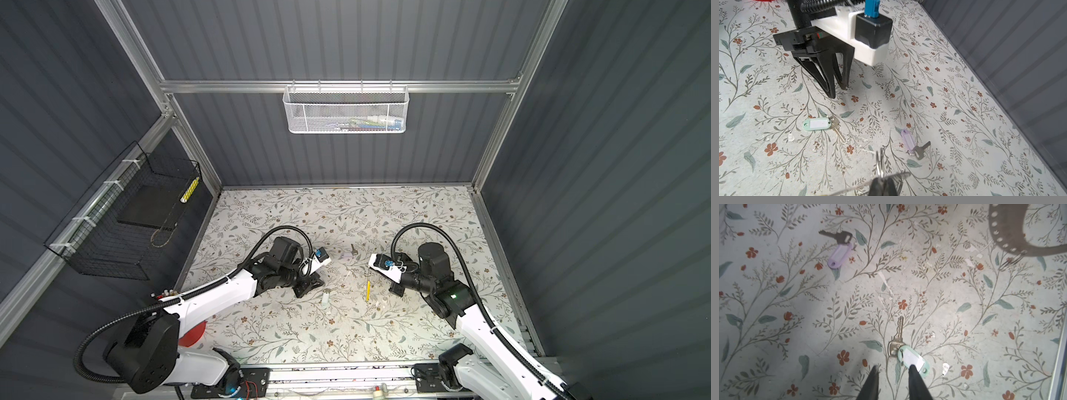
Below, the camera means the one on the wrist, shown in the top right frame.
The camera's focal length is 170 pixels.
How far away from the fingertips is the mint-green tag located at (x=816, y=124), in centimetres? Reply in plain English. -> About 25.0 cm.
How far away from the fingertips is the purple tag located at (x=907, y=140), in centimetres? Reply in plain English. -> About 26.9 cm.
